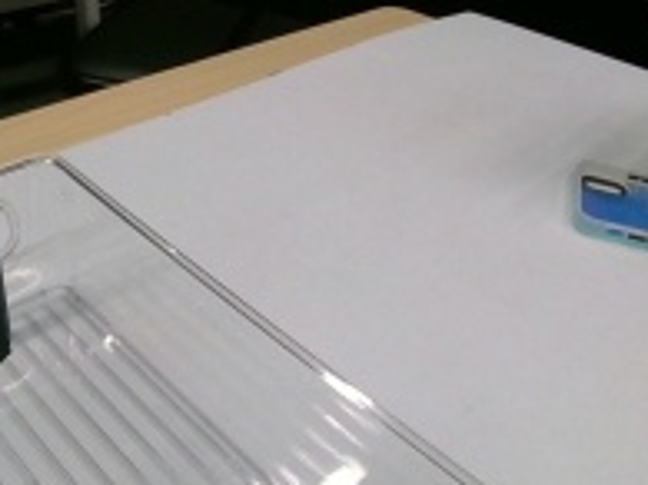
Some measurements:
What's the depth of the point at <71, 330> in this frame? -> The camera is 0.330 m from the point at <71, 330>.
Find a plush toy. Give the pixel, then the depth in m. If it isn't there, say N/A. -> N/A
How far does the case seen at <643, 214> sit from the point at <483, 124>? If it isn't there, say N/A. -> They're about 0.140 m apart.
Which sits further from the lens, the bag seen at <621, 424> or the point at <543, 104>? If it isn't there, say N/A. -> N/A
